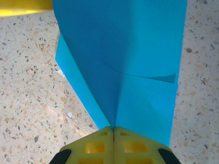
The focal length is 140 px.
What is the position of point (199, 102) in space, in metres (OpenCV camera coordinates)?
(0.063, 0.014, 0.096)

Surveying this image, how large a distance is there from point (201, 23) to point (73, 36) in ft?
0.319

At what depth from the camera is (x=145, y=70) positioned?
10.3 centimetres

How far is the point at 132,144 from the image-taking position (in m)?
0.072

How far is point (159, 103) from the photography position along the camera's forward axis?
100 mm

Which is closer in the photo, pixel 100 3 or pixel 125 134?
pixel 125 134

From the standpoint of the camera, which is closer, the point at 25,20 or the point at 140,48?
the point at 140,48

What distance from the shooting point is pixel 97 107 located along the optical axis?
0.108 m

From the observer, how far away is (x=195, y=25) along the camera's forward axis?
99 mm

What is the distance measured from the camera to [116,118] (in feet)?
0.347

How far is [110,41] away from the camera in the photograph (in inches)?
4.32

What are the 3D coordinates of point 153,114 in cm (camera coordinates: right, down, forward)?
(3.2, 2.3, 10.1)

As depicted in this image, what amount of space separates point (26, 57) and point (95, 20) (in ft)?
0.226

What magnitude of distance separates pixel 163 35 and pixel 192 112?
0.058 metres

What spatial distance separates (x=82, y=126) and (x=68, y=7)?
0.314 ft

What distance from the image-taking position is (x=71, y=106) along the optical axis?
113mm

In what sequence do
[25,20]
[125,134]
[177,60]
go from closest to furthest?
[125,134]
[177,60]
[25,20]
